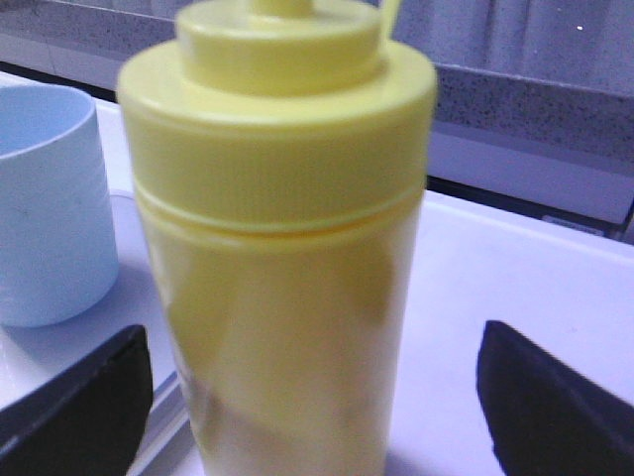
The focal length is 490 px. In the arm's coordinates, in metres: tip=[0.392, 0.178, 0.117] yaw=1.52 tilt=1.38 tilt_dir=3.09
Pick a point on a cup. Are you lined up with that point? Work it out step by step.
Cup: pixel (57, 250)
Where the gripper would land, going straight down: (326, 360)
Gap right in the picture ≈ -0.100 m
Gap up in the picture ≈ 0.071 m
Picture right, in the arm's axes = (cos(yaw), sin(yaw)) = (cos(1.52), sin(1.52)) = (0.051, 0.999)
Picture up, in the arm's axes = (-sin(yaw), cos(yaw)) = (-0.999, 0.051)
Move = gap right × picture right + gap up × picture up = -0.100 × (0.051, 0.999) + 0.071 × (-0.999, 0.051) = (-0.076, -0.096) m
Target = tip + move = (0.392, 0.178) + (-0.076, -0.096) = (0.316, 0.082) m
Length of the move = √((-0.076)² + (-0.096)²) = 0.122 m
Lined up (within 0.02 m)? 0.122 ≥ 0.02, so no
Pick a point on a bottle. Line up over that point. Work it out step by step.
Bottle: pixel (278, 121)
Where the gripper would land, going straight down: (326, 360)
Gap right in the picture ≈ -0.008 m
Gap up in the picture ≈ -0.008 m, after correcting for the viewing angle (in raw pixels, the point is above the landing spot)
Picture right, in the arm's axes = (cos(yaw), sin(yaw)) = (cos(1.52), sin(1.52)) = (0.051, 0.999)
Picture up, in the arm's axes = (-sin(yaw), cos(yaw)) = (-0.999, 0.051)
Move = gap right × picture right + gap up × picture up = -0.008 × (0.051, 0.999) + (-0.008) × (-0.999, 0.051) = (0.008, -0.008) m
Target = tip + move = (0.392, 0.178) + (0.008, -0.008) = (0.400, 0.170) m
Length of the move = √(0.008² + (-0.008)²) = 0.011 m
Lined up before moving (within 0.02 m)? 0.011 < 0.02, so yes
